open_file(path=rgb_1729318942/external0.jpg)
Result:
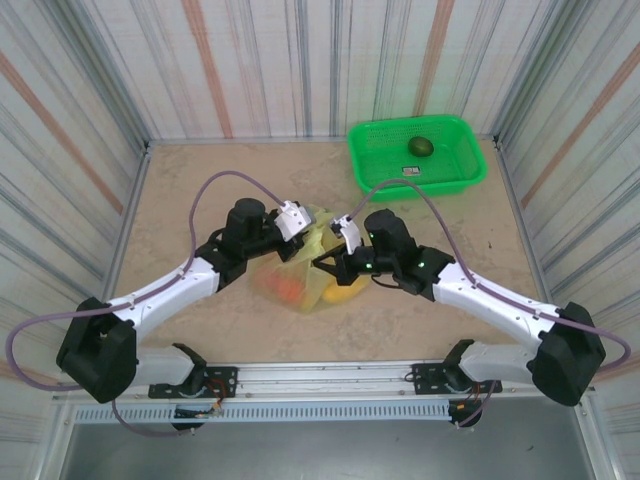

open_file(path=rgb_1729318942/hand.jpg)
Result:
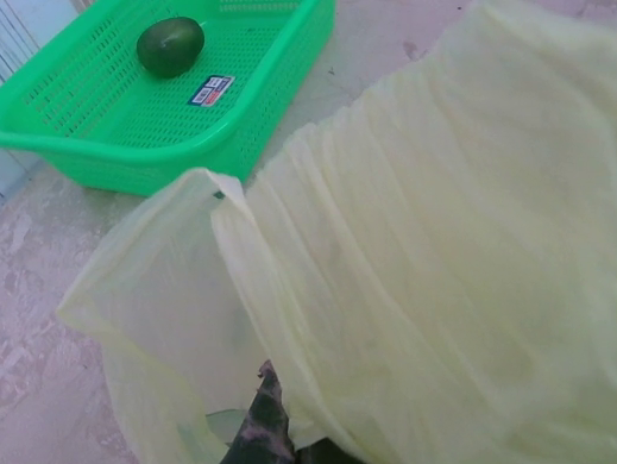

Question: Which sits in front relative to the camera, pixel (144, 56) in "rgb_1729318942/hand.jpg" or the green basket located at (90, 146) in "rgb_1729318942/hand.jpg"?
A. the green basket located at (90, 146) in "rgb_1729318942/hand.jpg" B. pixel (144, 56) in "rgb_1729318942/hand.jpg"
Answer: A

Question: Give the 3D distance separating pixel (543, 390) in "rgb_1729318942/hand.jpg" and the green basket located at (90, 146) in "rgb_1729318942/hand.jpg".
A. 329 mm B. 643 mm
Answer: A

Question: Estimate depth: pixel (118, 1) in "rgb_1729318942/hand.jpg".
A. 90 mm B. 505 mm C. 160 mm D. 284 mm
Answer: B

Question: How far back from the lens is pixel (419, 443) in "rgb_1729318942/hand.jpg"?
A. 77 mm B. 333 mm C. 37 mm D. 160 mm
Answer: A

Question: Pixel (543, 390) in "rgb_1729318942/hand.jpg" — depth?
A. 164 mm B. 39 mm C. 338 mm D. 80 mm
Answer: D

